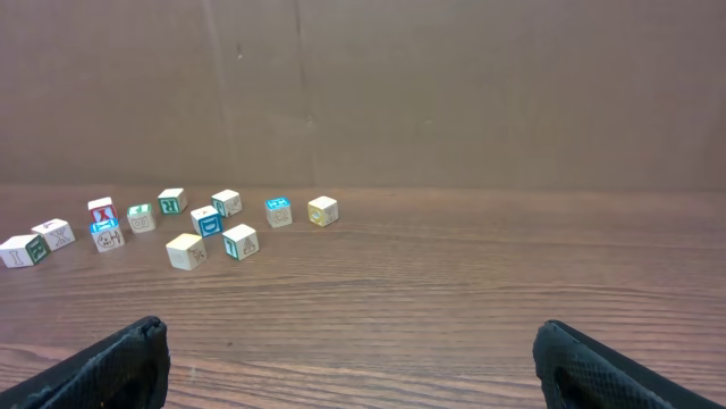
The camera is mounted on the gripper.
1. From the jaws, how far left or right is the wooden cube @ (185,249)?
20.6 cm left
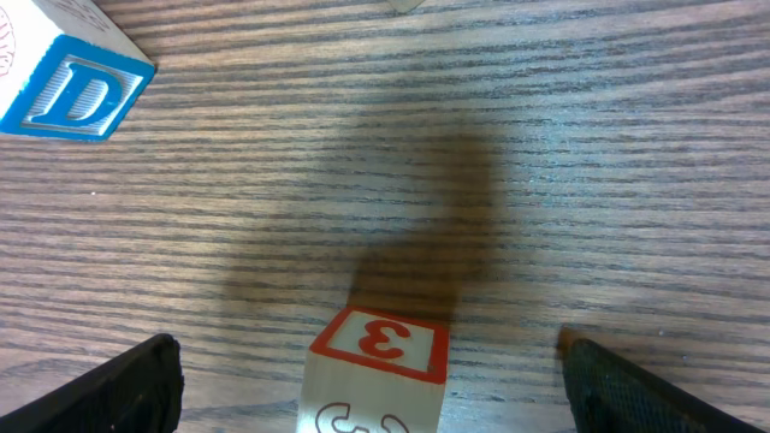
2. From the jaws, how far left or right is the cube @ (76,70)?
7.4 cm left
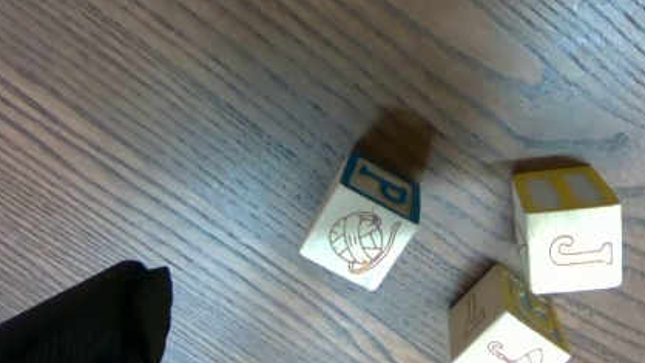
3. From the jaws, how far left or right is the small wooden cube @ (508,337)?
3.9 cm right
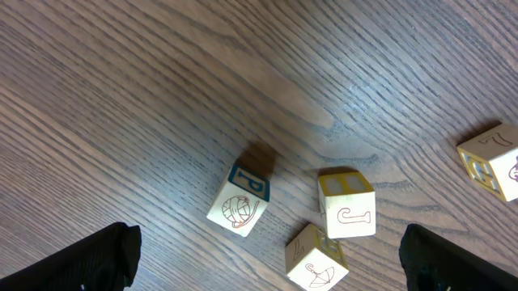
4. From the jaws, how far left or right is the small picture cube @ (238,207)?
1.3 cm left
